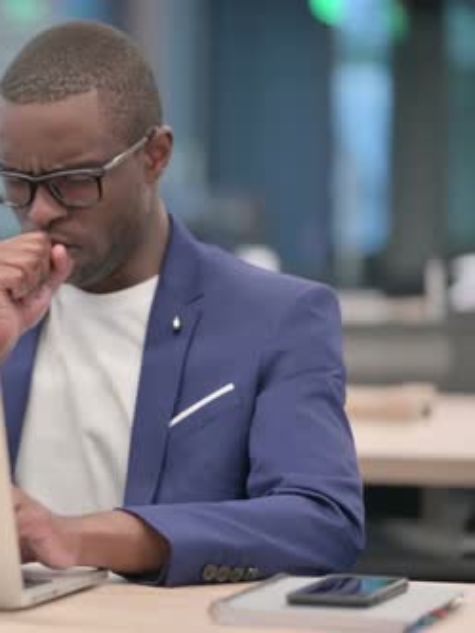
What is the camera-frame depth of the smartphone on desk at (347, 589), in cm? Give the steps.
Edges: (290, 592), (404, 592)
Real size parallel to the image plane ≈ 10.3 cm
Size in the image = 404 - 290 = 114 px
Focal length ≈ 3010 px
Depth = focal length * real size / size in the image = 3010 * 10.3 / 114 = 272.0 cm
